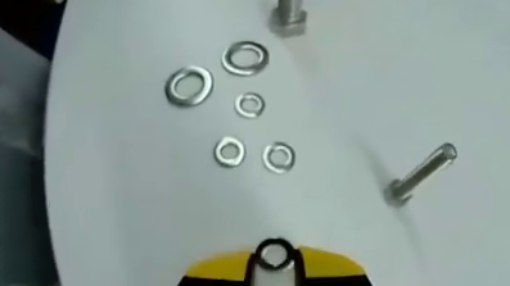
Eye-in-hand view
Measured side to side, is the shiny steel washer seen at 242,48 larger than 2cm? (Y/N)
Y.
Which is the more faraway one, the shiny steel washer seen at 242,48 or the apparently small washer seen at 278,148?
The shiny steel washer.
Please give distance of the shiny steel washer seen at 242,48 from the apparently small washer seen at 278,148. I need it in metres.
About 0.093m.
